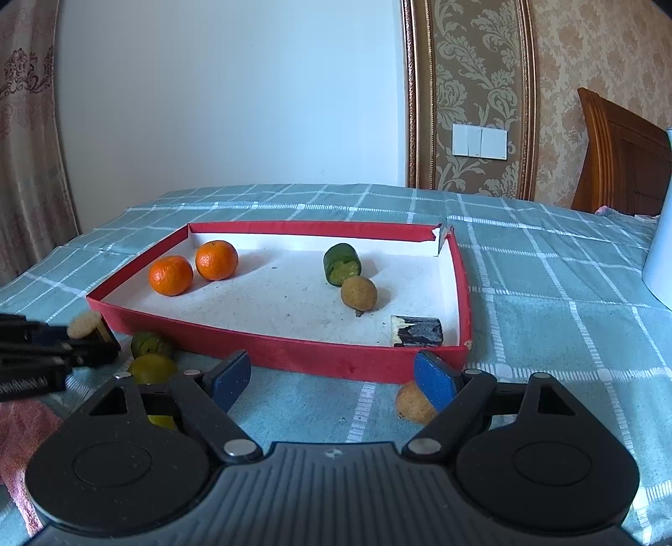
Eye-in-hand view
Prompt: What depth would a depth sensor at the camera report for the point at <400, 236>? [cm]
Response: Close to 33.0 cm.

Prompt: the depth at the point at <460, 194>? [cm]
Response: I'd estimate 57.1 cm.

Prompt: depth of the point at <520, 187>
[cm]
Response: Maybe 80.5 cm.

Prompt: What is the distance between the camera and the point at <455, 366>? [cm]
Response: Around 16.6 cm.

